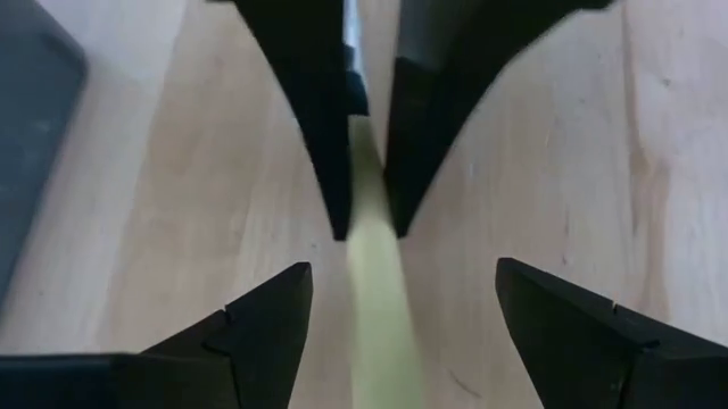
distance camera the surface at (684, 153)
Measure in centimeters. 13.2
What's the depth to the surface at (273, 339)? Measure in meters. 0.076
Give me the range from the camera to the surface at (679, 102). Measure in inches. 5.4
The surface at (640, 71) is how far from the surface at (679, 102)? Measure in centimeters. 1.8
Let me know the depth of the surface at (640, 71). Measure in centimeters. 14.1
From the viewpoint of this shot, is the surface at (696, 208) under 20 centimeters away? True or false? true
